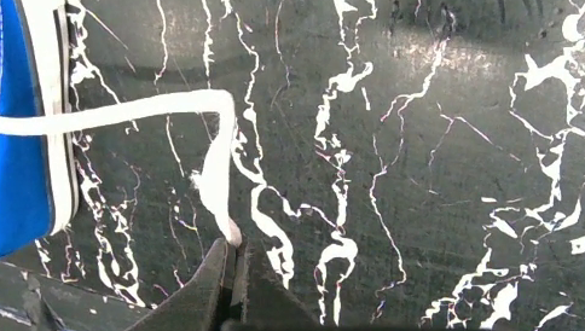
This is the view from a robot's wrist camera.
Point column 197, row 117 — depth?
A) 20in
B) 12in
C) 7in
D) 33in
B) 12in
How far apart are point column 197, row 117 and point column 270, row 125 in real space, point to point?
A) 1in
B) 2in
B) 2in
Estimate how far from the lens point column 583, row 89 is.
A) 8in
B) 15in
A) 8in
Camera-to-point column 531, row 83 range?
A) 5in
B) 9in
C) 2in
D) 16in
B) 9in
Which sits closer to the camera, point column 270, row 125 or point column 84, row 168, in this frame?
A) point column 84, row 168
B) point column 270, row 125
B) point column 270, row 125
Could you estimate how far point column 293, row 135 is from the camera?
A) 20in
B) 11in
B) 11in
